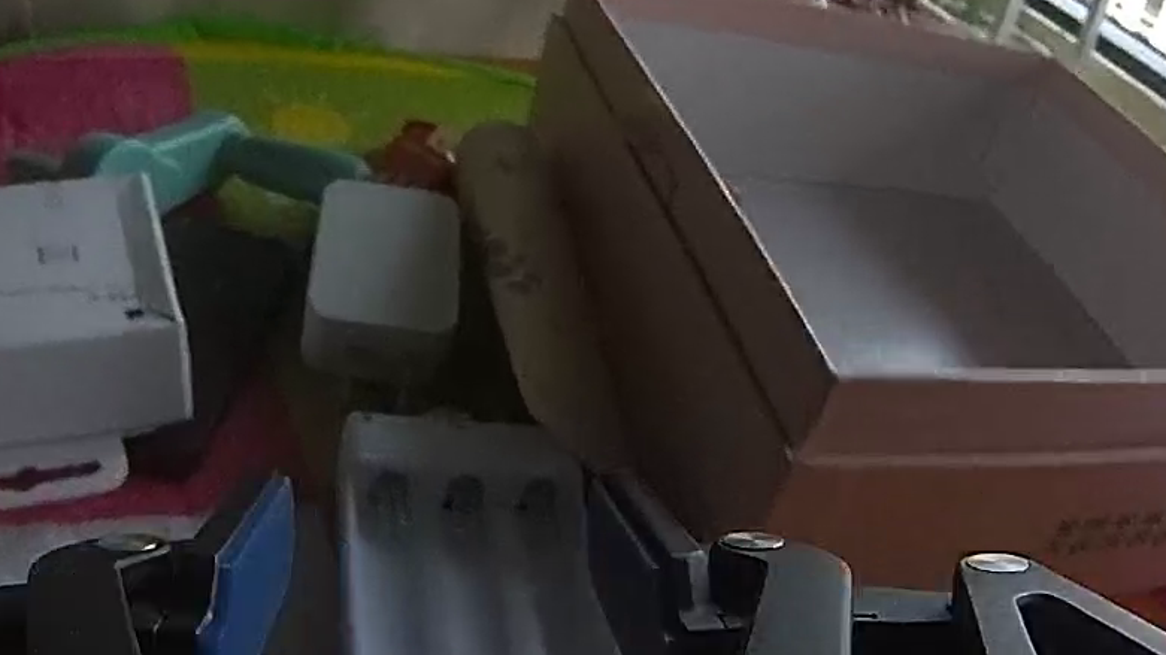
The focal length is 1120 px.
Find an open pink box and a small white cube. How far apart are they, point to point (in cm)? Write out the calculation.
Open pink box: at (1077, 478), depth ≈ 19.6 cm
Small white cube: at (382, 284), depth ≈ 25.1 cm
Difference in the image plane ≈ 14.6 cm
Depth difference = 25.1 - 19.6 = 5.5 cm
Total distance = √(difference in the image plane² + depth difference²) = √(14.6² + 5.5²) = 15.6 cm
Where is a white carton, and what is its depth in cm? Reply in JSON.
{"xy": [17, 328], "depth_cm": 20.0}
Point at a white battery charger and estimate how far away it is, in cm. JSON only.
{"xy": [479, 582], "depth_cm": 19.3}
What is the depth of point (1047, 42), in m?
2.14
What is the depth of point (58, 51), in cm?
36.4
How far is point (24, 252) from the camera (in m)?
0.22
